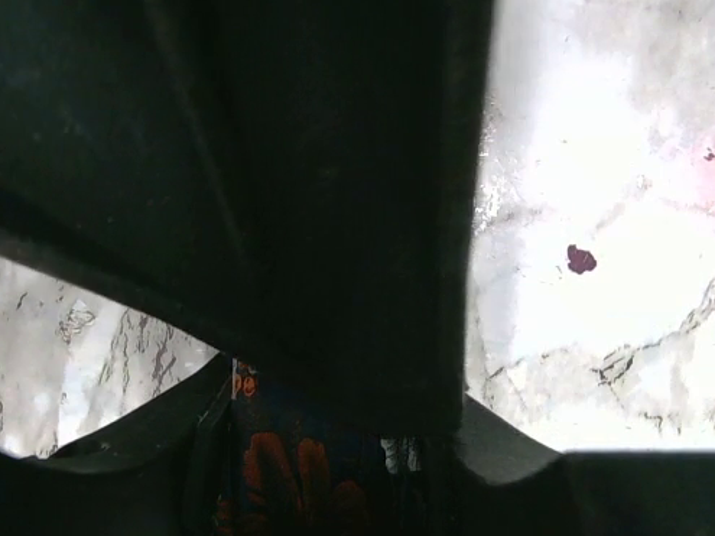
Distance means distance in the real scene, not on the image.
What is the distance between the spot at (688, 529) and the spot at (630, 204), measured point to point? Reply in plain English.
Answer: Estimated: 5.9 in.
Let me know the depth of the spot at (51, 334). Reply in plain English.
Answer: Looks like 5.9 in.
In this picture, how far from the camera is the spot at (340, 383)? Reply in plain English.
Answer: Looks like 2.9 in.
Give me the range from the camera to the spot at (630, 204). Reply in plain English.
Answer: I'd estimate 6.4 in.
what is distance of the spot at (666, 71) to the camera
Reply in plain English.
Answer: I'd say 6.4 in.
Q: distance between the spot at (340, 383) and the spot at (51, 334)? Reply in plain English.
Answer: Around 4.4 in.
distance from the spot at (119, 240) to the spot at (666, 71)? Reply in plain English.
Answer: They're about 6.4 in apart.
